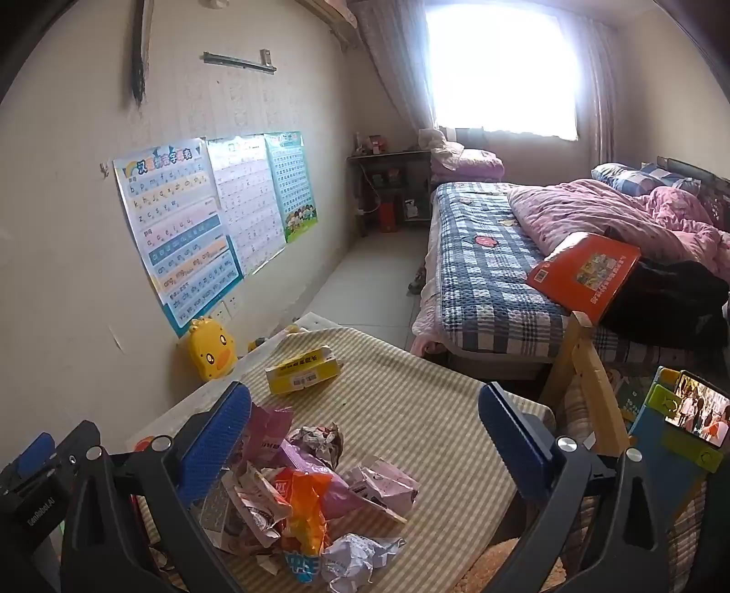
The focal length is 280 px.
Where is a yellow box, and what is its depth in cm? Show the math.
Position in the image: (318, 365)
Endpoints: (296, 357), (307, 386)
Size in the image = sqrt((307 - 296)^2 + (386 - 357)^2) = 31 px
Physical size: about 5.1 cm
Distance from the camera = focal length * physical size / size in the image = 280 * 5.1 / 31 = 46.1 cm
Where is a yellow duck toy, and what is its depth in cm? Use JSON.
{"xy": [211, 345], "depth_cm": 80.0}
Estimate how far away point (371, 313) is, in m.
1.457
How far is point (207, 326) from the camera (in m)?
0.804
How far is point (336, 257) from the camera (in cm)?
198.6
